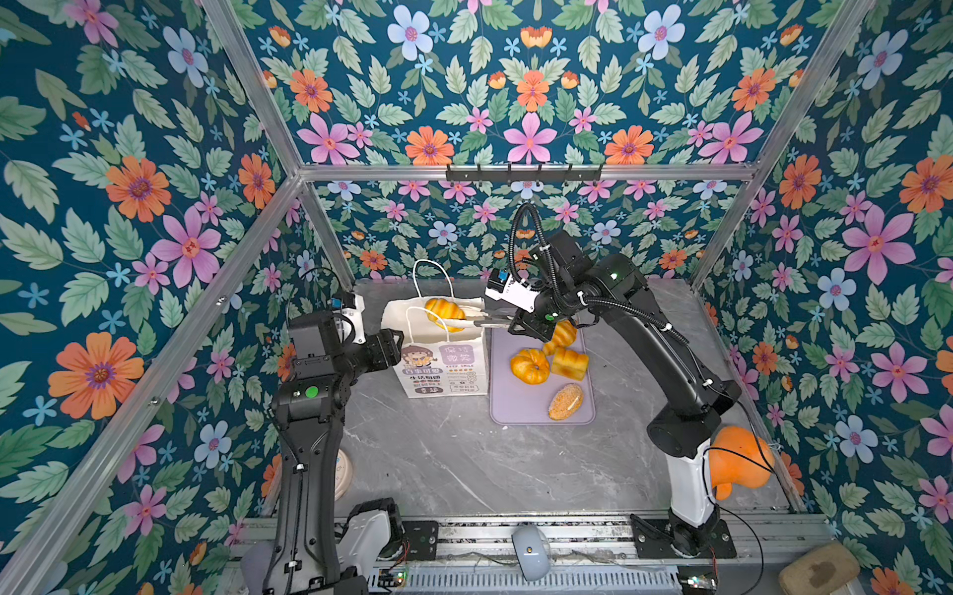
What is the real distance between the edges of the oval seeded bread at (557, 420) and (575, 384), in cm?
10.2
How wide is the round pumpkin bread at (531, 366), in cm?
10.7
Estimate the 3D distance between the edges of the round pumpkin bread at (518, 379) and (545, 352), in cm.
11.1
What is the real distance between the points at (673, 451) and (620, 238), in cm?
74.6
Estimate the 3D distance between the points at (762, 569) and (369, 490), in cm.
81.8
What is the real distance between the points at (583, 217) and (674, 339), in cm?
67.5
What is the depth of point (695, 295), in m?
1.264
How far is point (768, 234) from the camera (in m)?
0.935
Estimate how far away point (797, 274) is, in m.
0.849
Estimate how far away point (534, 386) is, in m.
0.972
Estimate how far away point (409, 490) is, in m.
0.830
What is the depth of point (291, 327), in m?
0.501
